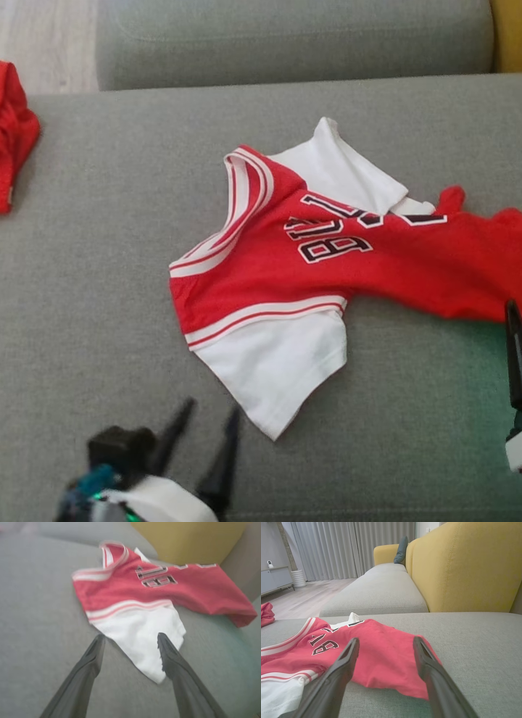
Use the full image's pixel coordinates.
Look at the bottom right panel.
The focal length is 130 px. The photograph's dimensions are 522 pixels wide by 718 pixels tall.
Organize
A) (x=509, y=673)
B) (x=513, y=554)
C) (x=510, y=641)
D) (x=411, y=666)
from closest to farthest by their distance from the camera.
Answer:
(x=411, y=666), (x=509, y=673), (x=510, y=641), (x=513, y=554)

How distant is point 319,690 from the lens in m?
0.060

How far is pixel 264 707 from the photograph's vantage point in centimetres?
15.6

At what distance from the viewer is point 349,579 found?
3.591m

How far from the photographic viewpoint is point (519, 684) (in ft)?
0.638

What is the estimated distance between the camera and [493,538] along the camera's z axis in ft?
1.506

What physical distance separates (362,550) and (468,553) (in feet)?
11.574

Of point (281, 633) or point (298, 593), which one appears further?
point (298, 593)

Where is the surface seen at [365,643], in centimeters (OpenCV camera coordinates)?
(-3.8, 3.3, 18.8)

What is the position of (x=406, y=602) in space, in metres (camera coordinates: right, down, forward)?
(0.073, -0.083, 0.658)

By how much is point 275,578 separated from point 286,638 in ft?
9.311

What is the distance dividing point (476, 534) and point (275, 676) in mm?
658

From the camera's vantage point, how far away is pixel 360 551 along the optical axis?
3.512 metres

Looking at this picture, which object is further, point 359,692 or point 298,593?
point 298,593

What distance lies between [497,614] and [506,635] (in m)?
0.164

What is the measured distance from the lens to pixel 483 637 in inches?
11.87

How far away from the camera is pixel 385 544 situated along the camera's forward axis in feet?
11.251
